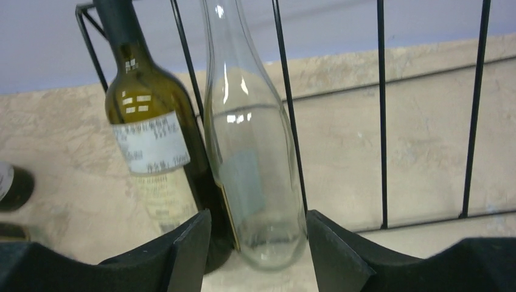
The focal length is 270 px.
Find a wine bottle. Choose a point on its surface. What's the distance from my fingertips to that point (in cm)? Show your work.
Where the fingertips would meet: at (258, 214), depth ≈ 14.6 cm
Wine bottle: at (16, 179), depth ≈ 38.4 cm
Forward = object depth − fingertip depth = 38.4 − 14.6 = 23.8 cm
Right of the fingertips ≈ -36.0 cm
Down from the fingertips ≈ 0.9 cm
Total distance = √(forward² + right² + down²) = √(23.8² + (-36.0)² + 0.9²) = 43.2 cm
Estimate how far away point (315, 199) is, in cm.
33.8
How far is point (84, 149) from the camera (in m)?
0.423
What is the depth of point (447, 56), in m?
0.385
